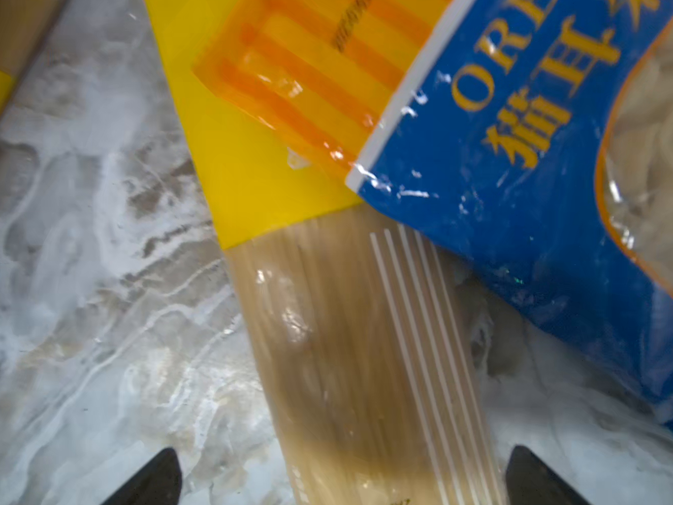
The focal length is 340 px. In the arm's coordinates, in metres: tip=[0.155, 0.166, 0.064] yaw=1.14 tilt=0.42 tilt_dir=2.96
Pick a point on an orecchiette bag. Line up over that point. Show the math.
Orecchiette bag: pixel (590, 121)
Going straight down, the gripper lands at: (349, 413)
Gap right in the image ≈ 0.064 m
Gap up in the image ≈ 0.086 m
Image right, in the arm's axes = (cos(yaw), sin(yaw)) = (cos(1.14), sin(1.14)) = (0.418, 0.909)
Image up, in the arm's axes = (-sin(yaw), cos(yaw)) = (-0.909, 0.418)
Move = gap right · image right + gap up · image up = 0.064 · (0.418, 0.909) + 0.086 · (-0.909, 0.418) = (-0.051, 0.094) m
Goal = tip + move = (0.155, 0.166) + (-0.051, 0.094) = (0.104, 0.260) m
Distance to move = √((-0.051)² + 0.094²) = 0.107 m
Lined up already (within 0.02 m)? 0.107 ≥ 0.02, so no
